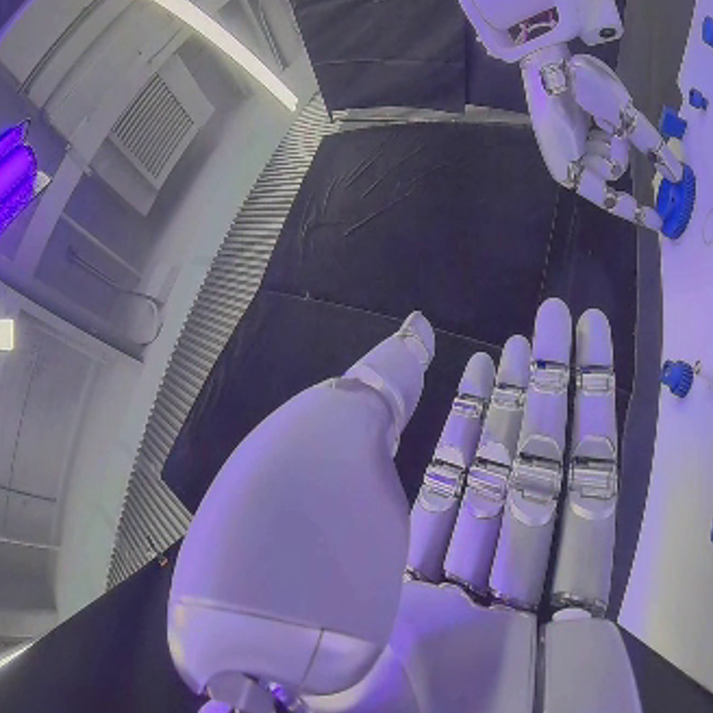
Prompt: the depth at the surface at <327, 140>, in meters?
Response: 1.306 meters

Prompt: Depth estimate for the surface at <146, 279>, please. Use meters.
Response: 1.387 meters

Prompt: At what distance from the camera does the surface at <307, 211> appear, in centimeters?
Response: 114.9 centimeters

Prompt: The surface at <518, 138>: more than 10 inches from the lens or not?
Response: yes

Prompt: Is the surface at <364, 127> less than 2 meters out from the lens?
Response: yes

